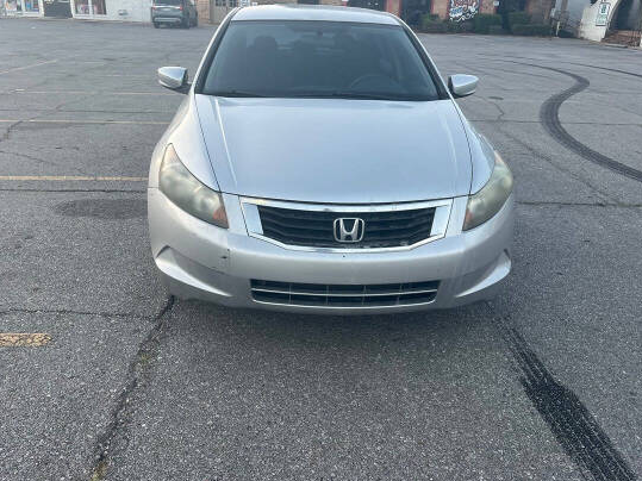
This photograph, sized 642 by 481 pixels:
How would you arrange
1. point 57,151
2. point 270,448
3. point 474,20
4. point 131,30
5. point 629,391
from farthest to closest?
point 474,20 > point 131,30 > point 57,151 > point 629,391 > point 270,448

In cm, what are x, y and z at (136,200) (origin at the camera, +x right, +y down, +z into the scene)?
(-174, -37, 506)

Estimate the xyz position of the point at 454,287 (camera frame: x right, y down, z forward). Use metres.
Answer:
(0.67, 0.24, 2.76)

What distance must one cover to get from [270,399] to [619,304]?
2.47 m

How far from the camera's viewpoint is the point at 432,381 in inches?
110

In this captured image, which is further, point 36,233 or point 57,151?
point 57,151

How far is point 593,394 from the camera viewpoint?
2750 millimetres

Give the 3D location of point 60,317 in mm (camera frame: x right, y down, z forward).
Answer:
(-1541, 454, 3151)

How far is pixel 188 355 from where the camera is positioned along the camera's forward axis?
287 centimetres

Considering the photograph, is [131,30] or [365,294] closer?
[365,294]

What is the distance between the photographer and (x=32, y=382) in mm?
2595

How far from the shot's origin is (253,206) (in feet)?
8.62

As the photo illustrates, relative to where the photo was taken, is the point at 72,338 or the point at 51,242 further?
the point at 51,242

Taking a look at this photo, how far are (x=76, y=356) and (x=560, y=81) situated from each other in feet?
47.9

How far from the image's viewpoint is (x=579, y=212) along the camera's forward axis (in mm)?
5230

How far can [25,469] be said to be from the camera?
2115 mm

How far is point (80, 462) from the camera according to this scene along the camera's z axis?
2.17 metres

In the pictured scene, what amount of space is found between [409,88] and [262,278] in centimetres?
207

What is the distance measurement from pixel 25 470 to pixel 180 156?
65.8 inches

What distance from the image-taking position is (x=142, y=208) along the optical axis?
15.9ft

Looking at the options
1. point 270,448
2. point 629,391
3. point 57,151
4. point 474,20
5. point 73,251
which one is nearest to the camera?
point 270,448

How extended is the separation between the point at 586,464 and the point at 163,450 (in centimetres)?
178

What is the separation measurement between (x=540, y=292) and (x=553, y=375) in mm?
966
